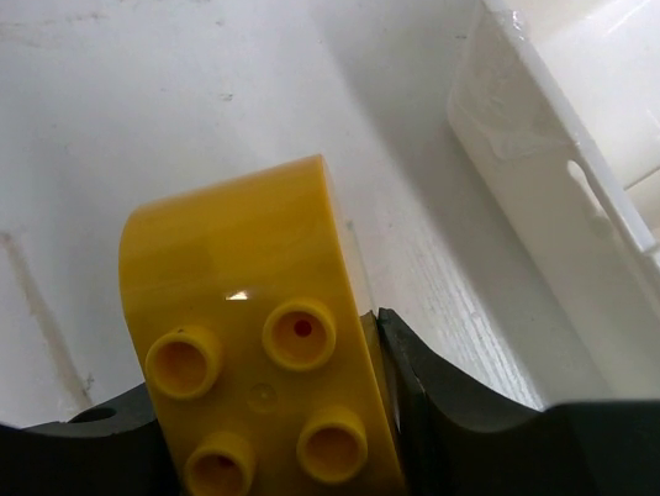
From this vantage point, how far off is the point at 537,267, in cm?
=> Roughly 19.7cm.
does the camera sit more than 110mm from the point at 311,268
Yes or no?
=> No.
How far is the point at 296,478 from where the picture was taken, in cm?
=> Roughly 7.5cm.
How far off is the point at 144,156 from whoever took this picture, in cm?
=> Roughly 20.3cm.
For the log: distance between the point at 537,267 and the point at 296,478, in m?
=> Roughly 0.154m.
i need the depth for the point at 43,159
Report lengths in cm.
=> Roughly 20.4cm.
